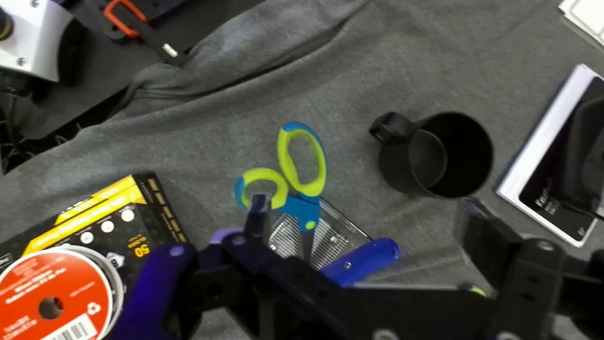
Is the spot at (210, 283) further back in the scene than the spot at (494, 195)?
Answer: No
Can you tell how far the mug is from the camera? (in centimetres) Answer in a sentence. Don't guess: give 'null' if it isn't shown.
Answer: The mug sits 33.8cm from the camera.
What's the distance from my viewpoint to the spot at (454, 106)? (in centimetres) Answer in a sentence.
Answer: The distance between the lens and the spot at (454, 106) is 42.6cm.
